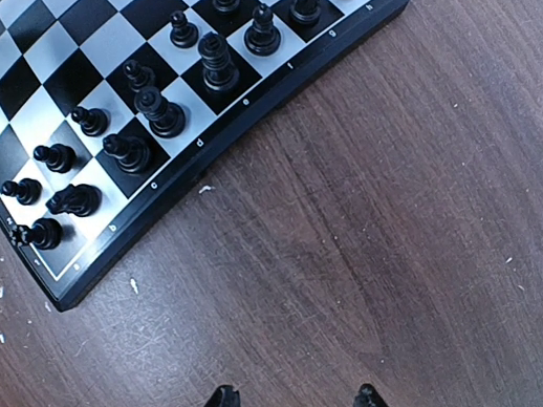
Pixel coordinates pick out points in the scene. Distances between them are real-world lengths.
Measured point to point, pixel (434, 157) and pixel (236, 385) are 7.0 in apart.
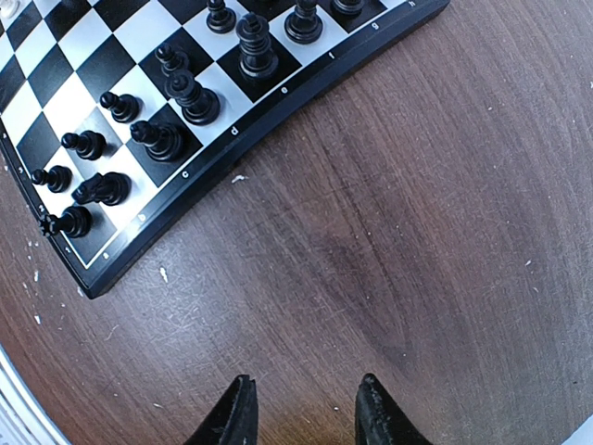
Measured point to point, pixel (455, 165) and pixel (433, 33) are 3.4 in apart.
